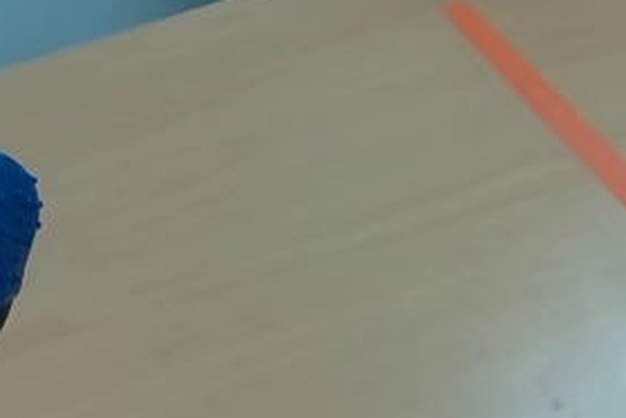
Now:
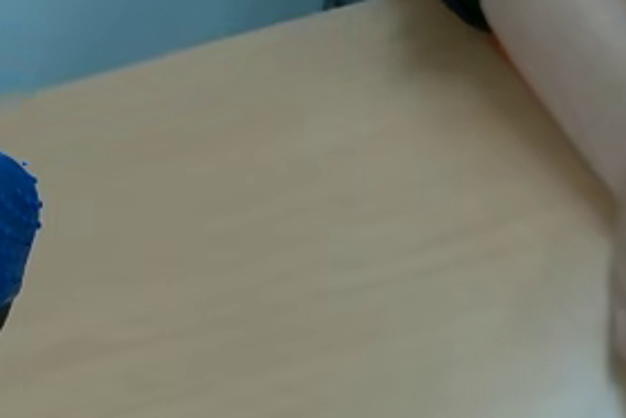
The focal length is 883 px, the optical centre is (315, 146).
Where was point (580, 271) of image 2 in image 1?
[535, 235]
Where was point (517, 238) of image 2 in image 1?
[472, 203]
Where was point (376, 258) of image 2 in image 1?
[330, 228]
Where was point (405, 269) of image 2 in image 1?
[360, 238]
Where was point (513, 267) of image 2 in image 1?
[467, 233]
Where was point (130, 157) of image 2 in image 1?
[81, 135]
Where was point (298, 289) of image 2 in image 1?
[251, 262]
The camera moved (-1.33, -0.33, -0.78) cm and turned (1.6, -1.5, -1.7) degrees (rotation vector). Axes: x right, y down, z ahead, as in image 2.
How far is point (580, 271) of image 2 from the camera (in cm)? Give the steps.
Match in image 1: (535, 235)
Lens distortion: small
Without the rotation = (535, 235) rotated by (-1.6, 1.5, 1.7) degrees = (557, 268)
Disparity in x = 557 - 580 = -23 px
Pixels from centre = 557 - 315 = 242 px
Depth = (focal length * move right - pixels from centre * move ahead) / disparity = (883 * (-1.33) - 242 * (-0.78)) / (-23) = (-1174.39 - (-188.76)) / (-23) = -985.63 / (-23) = 42.9 cm
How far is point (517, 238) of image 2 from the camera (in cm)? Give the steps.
Match in image 1: (472, 203)
Lens distortion: small
Without the rotation = (472, 203) rotated by (-1.6, 1.5, 1.7) degrees = (494, 233)
Disparity in x = 494 - 517 = -23 px
Pixels from centre = 494 - 315 = 179 px
Depth = (focal length * move right - pixels from centre * move ahead) / disparity = (883 * (-1.33) - 179 * (-0.78)) / (-23) = (-1174.39 - (-139.62)) / (-23) = -1034.77 / (-23) = 45.0 cm
